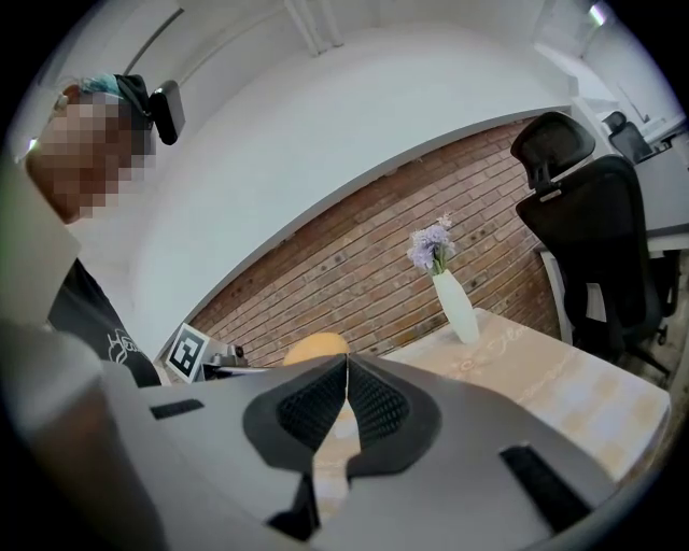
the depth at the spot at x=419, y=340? ~0.561 m.
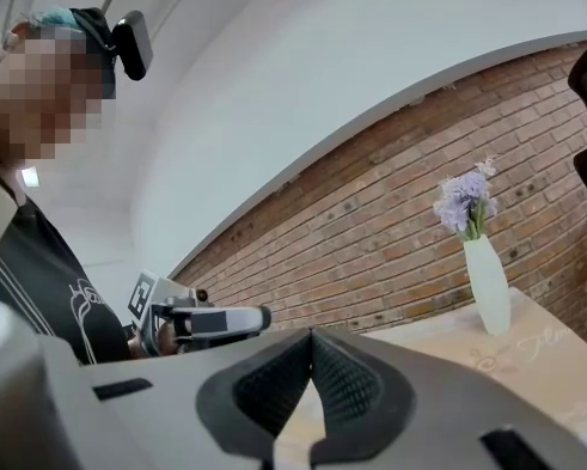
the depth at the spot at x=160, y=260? ~1.620 m.
